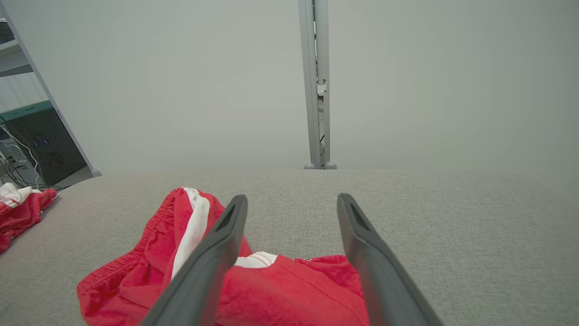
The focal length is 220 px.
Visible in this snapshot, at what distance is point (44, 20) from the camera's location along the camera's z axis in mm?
666

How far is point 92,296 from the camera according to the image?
208mm

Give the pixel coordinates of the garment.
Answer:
(280, 280)

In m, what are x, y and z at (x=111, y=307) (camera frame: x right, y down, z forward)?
(-0.169, 0.121, 0.206)

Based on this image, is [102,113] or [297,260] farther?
[102,113]

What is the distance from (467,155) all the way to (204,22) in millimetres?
847

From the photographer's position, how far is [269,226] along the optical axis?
1.012ft

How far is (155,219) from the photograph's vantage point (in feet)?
0.913

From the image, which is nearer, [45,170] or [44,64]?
[44,64]

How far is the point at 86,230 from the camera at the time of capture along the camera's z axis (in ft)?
1.148

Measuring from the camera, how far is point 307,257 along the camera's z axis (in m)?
0.256

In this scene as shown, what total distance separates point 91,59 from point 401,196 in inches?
39.25

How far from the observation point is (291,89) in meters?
0.654

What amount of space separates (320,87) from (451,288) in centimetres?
57.7

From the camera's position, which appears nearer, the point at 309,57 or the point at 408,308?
the point at 408,308

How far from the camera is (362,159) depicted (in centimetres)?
73.2

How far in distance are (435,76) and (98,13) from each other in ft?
3.212

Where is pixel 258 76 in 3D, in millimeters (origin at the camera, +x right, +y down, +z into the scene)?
(-91, -303, 652)
